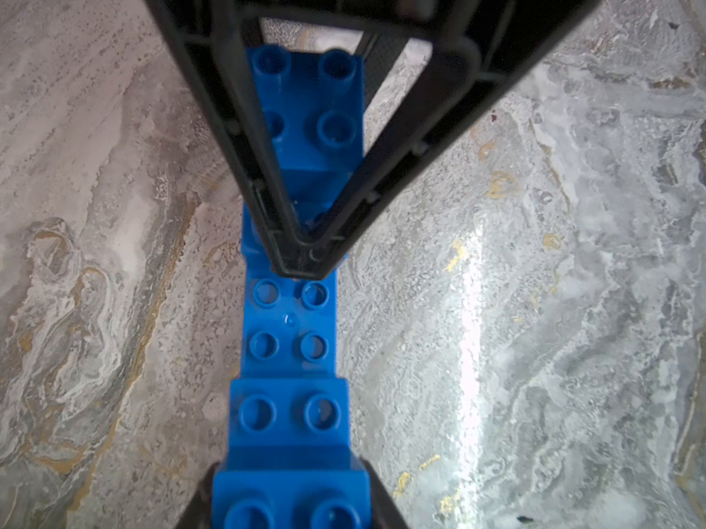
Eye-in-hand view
[INFO] farthest of the blue lego @ column 290, row 342 and the surface at column 702, row 6: The surface at column 702, row 6.
[INFO] deeper object, the surface at column 296, row 101 vs the surface at column 598, row 411: The surface at column 598, row 411.
[INFO] the blue lego @ column 290, row 342 ↔ the surface at column 702, row 6 distance: 30.3 centimeters.
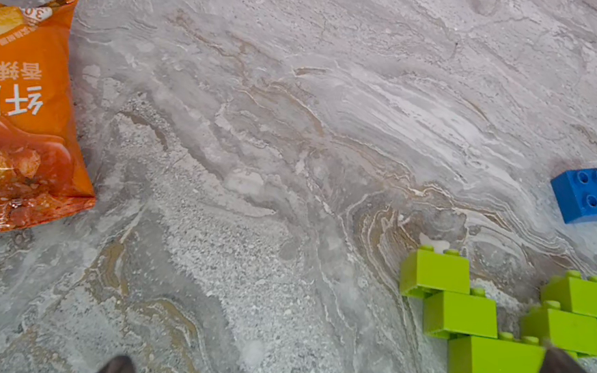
[INFO] farthest of the surface at column 434, row 348 and the surface at column 578, row 121: The surface at column 578, row 121.
[INFO] deeper object, the surface at column 24, row 197 vs the surface at column 332, row 57: The surface at column 332, row 57.
[INFO] the surface at column 578, row 121 ↔ the surface at column 43, row 244 distance: 38.4 centimeters.
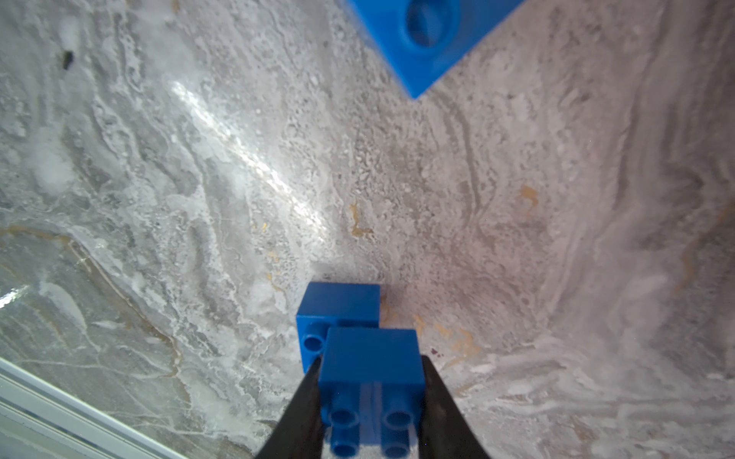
[INFO] farthest of the surface at column 290, row 90 and the surface at column 81, row 233: The surface at column 81, row 233.
[INFO] deeper object, the surface at column 596, row 435 vs the surface at column 463, row 443: The surface at column 596, row 435.
[INFO] the surface at column 596, row 435 ↔ the table @ column 198, row 178 distance: 24.0 centimeters.
